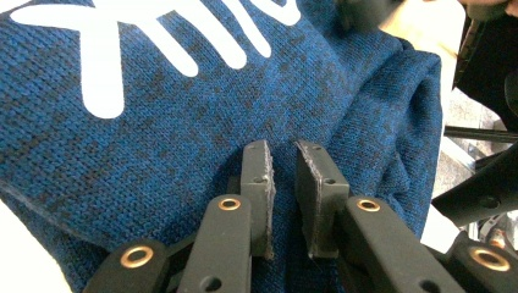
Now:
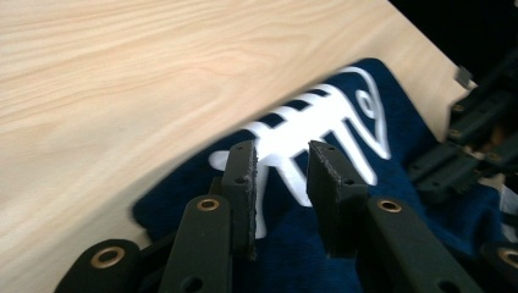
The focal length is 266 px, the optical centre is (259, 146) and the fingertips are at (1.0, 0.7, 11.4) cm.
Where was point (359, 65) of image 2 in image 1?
out of view
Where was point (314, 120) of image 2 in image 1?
out of view
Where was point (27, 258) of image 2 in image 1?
out of view
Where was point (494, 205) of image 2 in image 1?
[434, 74]
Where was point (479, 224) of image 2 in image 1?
[416, 90]
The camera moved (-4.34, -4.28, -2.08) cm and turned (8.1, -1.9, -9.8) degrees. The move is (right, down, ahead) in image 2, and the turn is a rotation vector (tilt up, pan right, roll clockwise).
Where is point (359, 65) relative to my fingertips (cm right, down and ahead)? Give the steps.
Same point in image 1: out of view, so can't triangulate
Estimated depth ≈ 19.6 cm
Right of the camera = (x - centre x) · depth / focal length = (359 - 259) · 19.6 / 266 = 7.4 cm
Down from the camera = (y - centre y) · depth / focal length = (65 - 146) · 19.6 / 266 = -6.0 cm
From the fingertips = (right, down, depth) - fingertips = (7.4, -6.0, 19.6) - (1.0, 0.7, 11.4) = (6.4, -6.7, 8.2) cm
Would the fingertips close on that exact spot? no
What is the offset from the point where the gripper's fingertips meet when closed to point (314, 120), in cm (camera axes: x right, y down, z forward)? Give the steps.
Same point in image 1: out of view, so can't triangulate
Estimated depth ≈ 13.3 cm
Right of the camera = (x - centre x) · depth / focal length = (314 - 259) · 13.3 / 266 = 2.8 cm
Down from the camera = (y - centre y) · depth / focal length = (120 - 146) · 13.3 / 266 = -1.3 cm
From the fingertips = (right, down, depth) - fingertips = (2.8, -1.3, 13.3) - (1.0, 0.7, 11.4) = (1.8, -2.0, 1.9) cm
Would the fingertips close on that exact spot? no
